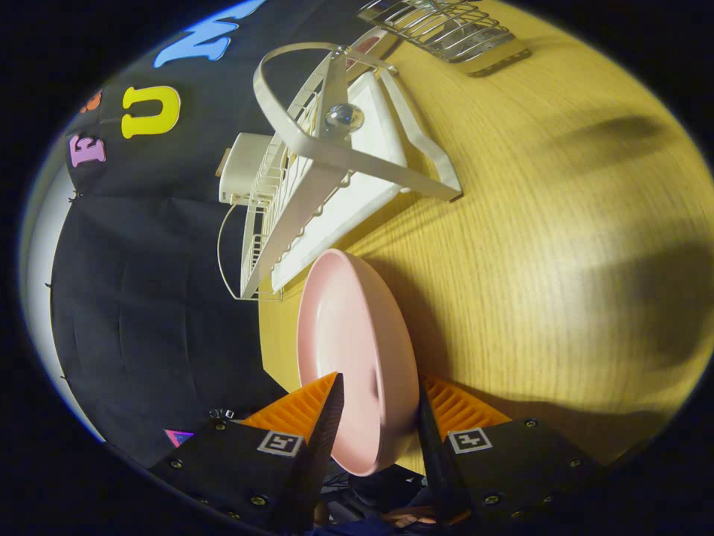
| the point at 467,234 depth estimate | 112 millimetres |
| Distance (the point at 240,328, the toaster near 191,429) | not found |
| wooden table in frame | yes |
